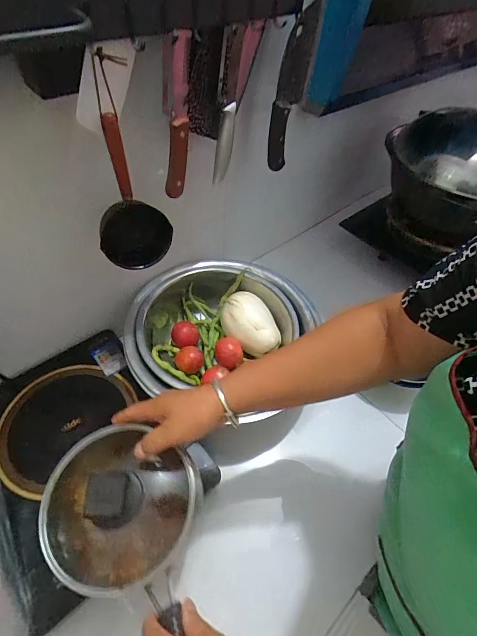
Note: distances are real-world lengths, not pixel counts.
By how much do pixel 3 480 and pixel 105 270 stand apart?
34.2cm

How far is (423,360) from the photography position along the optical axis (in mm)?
351

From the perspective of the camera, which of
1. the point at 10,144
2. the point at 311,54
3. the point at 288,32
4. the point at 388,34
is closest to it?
the point at 10,144

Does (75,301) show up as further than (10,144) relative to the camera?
Yes

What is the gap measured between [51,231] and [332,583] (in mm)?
656

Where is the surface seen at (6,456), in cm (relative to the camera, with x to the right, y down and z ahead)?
(-33.6, 20.0, 50.2)

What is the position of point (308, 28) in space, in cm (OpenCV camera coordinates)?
(9.3, -38.7, 46.3)

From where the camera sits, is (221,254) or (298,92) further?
(221,254)

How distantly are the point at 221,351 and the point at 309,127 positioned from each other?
466 mm

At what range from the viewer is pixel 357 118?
75.5 cm

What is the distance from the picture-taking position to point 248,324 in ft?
2.147

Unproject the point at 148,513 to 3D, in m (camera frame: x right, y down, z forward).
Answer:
(-0.115, 0.251, 0.444)

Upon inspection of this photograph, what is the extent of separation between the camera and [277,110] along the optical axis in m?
0.540

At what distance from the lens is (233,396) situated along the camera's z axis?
36.8 centimetres

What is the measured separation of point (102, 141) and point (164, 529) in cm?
48.0

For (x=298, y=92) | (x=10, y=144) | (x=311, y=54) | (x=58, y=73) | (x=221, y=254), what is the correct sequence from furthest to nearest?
(x=221, y=254) → (x=298, y=92) → (x=311, y=54) → (x=10, y=144) → (x=58, y=73)

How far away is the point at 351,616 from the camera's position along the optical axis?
0.469 metres

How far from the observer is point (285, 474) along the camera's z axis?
0.581 meters

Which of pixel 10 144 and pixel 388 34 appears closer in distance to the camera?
pixel 10 144

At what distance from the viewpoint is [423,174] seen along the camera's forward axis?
695 mm

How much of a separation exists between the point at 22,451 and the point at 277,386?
409 millimetres

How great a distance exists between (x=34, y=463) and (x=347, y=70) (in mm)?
822

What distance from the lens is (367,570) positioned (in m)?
0.501
